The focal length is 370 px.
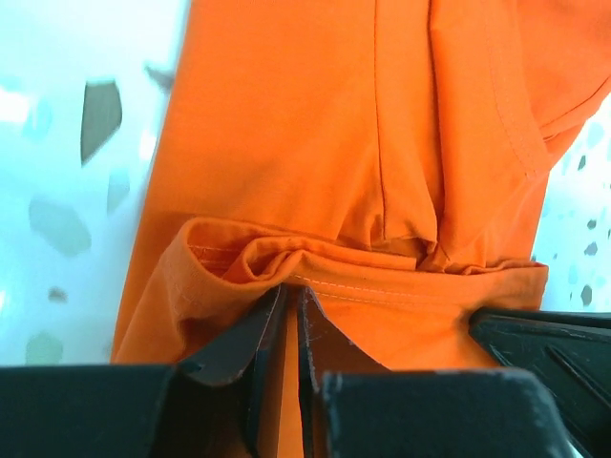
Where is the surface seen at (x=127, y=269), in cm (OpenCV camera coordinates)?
(-6.2, 1.3, 12.5)

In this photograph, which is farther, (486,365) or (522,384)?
(486,365)

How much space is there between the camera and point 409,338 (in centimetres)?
18.4

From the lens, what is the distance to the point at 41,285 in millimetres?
114

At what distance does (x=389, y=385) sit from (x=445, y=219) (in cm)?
15.5

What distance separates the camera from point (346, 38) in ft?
0.480

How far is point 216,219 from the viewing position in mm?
130

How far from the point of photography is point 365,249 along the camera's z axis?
0.532ft

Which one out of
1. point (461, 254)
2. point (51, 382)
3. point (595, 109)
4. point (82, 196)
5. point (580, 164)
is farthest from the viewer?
point (580, 164)

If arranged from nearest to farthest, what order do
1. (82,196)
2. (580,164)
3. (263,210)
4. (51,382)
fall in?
(51,382)
(82,196)
(263,210)
(580,164)

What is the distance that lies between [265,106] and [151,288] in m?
0.075

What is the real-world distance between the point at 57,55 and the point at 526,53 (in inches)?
7.93

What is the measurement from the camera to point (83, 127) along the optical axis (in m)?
0.113

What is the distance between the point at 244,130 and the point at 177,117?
0.023 meters

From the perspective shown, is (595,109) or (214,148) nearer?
(214,148)

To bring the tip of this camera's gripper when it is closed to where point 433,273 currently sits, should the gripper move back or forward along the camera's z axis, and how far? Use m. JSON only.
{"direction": "forward", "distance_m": 0.029}

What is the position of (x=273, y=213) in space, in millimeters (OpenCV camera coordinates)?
(-15, -7, 142)

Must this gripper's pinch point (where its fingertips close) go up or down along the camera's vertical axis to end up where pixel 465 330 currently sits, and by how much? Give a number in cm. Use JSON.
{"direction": "down", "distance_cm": 3.0}

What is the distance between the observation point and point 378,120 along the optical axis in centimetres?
15.7

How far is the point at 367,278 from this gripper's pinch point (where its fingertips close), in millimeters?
34

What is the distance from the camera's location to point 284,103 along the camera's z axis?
0.457ft

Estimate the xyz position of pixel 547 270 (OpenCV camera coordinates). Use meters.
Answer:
(0.143, 0.023, 0.224)

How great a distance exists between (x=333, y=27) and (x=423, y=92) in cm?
5.2

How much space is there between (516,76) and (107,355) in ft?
0.696

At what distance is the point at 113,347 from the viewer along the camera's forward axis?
12.7cm

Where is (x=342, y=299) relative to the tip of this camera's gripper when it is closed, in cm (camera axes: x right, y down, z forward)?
(2.1, 0.5, 1.4)
